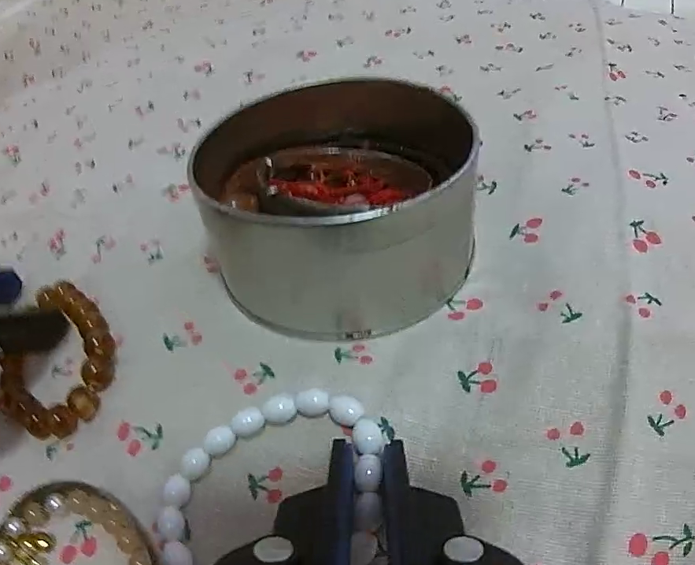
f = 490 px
Camera distance of the spot at x=1, y=229? Round it.
About 24 cm.

Camera distance of the round tin seen at x=339, y=252? Round it.
About 13 cm.

Camera distance of the spot at x=119, y=247? Round it.
About 20 cm.

Camera distance of the spot at x=142, y=102? Round it.
About 28 cm.

Camera distance of the spot at x=579, y=318? Round it.
About 14 cm.

